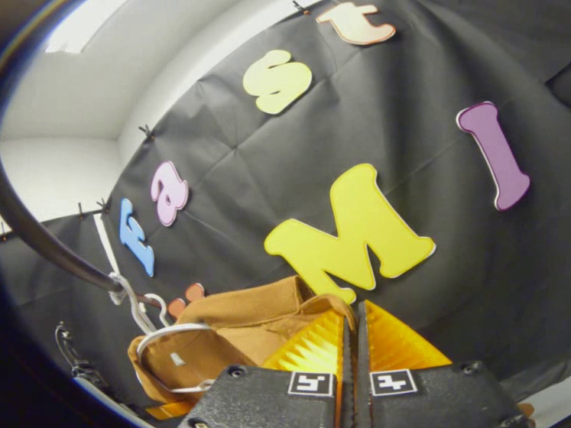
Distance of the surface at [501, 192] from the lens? It's roughly 41.6 centimeters from the lens.
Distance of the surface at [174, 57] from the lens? It's roughly 92.6 centimeters from the lens.
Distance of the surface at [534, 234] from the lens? It's roughly 37.9 centimeters from the lens.
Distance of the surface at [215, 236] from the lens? It's roughly 70.5 centimeters from the lens.
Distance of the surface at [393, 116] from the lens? It's roughly 51.8 centimeters from the lens.
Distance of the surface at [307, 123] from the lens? It's roughly 60.5 centimeters from the lens.
